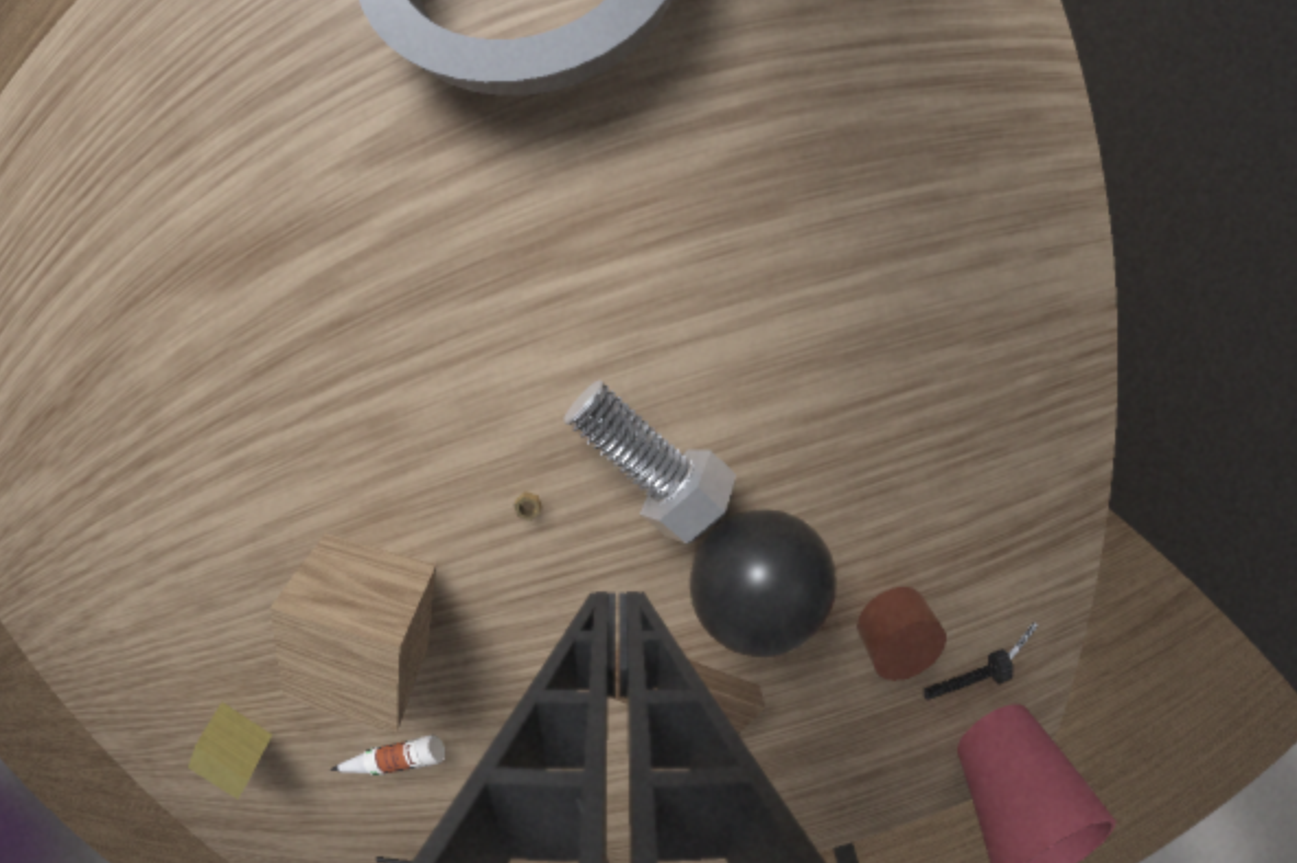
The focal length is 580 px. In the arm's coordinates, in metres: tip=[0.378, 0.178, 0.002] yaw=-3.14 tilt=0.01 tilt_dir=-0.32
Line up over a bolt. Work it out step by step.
Bolt: pixel (656, 465)
Going straight down, the gripper lands at: (618, 453)
Gap right in the image ≈ 0.012 m
Gap up in the image ≈ -0.004 m
Image right, in the arm's axes = (cos(yaw), sin(yaw)) = (cos(-3.14), sin(-3.14)) = (-1.000, -0.002)
Image up, in the arm's axes = (-sin(yaw), cos(yaw)) = (0.002, -1.000)
Move = gap right · image right + gap up · image up = 0.012 · (-1.000, -0.002) + (-0.004) · (0.002, -1.000) = (-0.012, 0.004) m
Goal = tip + move = (0.378, 0.178) + (-0.012, 0.004) = (0.366, 0.182) m
Distance to move = √((-0.012)² + 0.004²) = 0.013 m
Lined up to begin with (within 0.02 m)? 0.013 < 0.02, so yes
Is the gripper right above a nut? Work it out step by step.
Nut: pixel (529, 513)
Going straight down, the gripper lands at: (618, 453)
Gap right in the image ≈ -0.036 m
Gap up in the image ≈ -0.035 m
Image right, in the arm's axes = (cos(yaw), sin(yaw)) = (cos(-3.14), sin(-3.14)) = (-1.000, -0.002)
Image up, in the arm's axes = (-sin(yaw), cos(yaw)) = (0.002, -1.000)
Move = gap right · image right + gap up · image up = -0.036 · (-1.000, -0.002) + (-0.035) · (0.002, -1.000) = (0.036, 0.035) m
Goal = tip + move = (0.378, 0.178) + (0.036, 0.035) = (0.414, 0.213) m
Distance to move = √(0.036² + 0.035²) = 0.050 m
Lined up (within 0.02 m)? 0.050 ≥ 0.02, so no
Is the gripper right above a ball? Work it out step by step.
Ball: pixel (763, 583)
Going straight down, the gripper lands at: (618, 453)
Gap right in the image ≈ 0.048 m
Gap up in the image ≈ -0.035 m
Image right, in the arm's axes = (cos(yaw), sin(yaw)) = (cos(-3.14), sin(-3.14)) = (-1.000, -0.002)
Image up, in the arm's axes = (-sin(yaw), cos(yaw)) = (0.002, -1.000)
Move = gap right · image right + gap up · image up = 0.048 · (-1.000, -0.002) + (-0.035) · (0.002, -1.000) = (-0.048, 0.035) m
Goal = tip + move = (0.378, 0.178) + (-0.048, 0.035) = (0.330, 0.213) m
Distance to move = √((-0.048)² + 0.035²) = 0.059 m
Lined up (within 0.02 m)? 0.059 ≥ 0.02, so no
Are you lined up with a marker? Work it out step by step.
Marker: pixel (397, 756)
Going straight down, the gripper lands at: (618, 453)
Gap right in the image ≈ -0.127 m
Gap up in the image ≈ -0.191 m
Image right, in the arm's axes = (cos(yaw), sin(yaw)) = (cos(-3.14), sin(-3.14)) = (-1.000, -0.002)
Image up, in the arm's axes = (-sin(yaw), cos(yaw)) = (0.002, -1.000)
Move = gap right · image right + gap up · image up = -0.127 · (-1.000, -0.002) + (-0.191) · (0.002, -1.000) = (0.127, 0.191) m
Goal = tip + move = (0.378, 0.178) + (0.127, 0.191) = (0.505, 0.369) m
Distance to move = √(0.127² + 0.191²) = 0.229 m
Lined up (within 0.02 m)? 0.229 ≥ 0.02, so no
